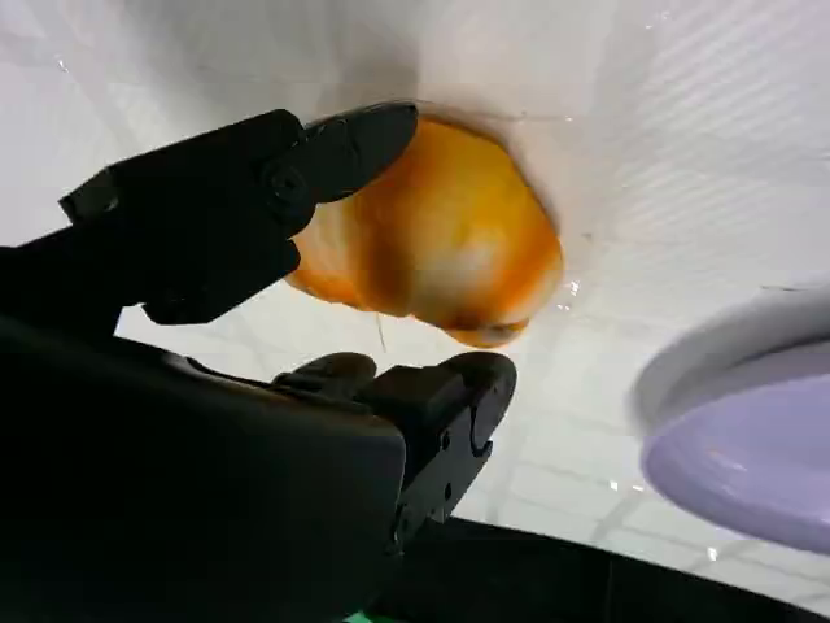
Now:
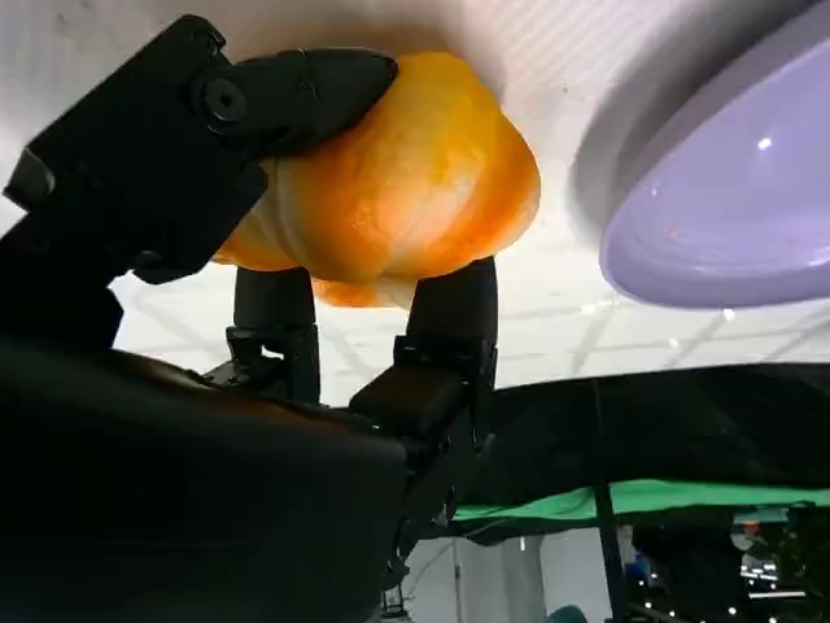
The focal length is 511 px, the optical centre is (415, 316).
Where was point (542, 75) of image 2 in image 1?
[629, 310]
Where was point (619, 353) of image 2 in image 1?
[641, 538]
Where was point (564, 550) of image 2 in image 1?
out of view
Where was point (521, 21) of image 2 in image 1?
[623, 277]
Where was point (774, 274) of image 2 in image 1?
[798, 519]
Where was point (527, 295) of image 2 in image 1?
[571, 456]
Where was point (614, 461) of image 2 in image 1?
out of view
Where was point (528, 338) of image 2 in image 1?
[560, 493]
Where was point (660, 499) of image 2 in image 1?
out of view
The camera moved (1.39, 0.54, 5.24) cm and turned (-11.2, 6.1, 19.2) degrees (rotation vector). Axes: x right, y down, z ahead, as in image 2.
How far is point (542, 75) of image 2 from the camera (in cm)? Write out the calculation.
Match in image 1: (629, 310)
Lens distortion: small
With the camera's turn undone = (629, 310) rotated by (11.2, -6.1, -19.2) degrees = (544, 151)
Parallax in y = 151 - 75 = 76 px
Pixels from centre = 151 - 316 = -165 px
Depth = (focal length * move down - pixels from centre * move ahead) / parallax = (511 * 0.54 - (-165) * 5.24) / 76 = (275.94 - (-864.6)) / 76 = 1140.54 / 76 = 15.0 cm
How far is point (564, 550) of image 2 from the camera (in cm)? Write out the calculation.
Match in image 1: out of view, so can't triangulate
Estimated depth: about 126.9 cm
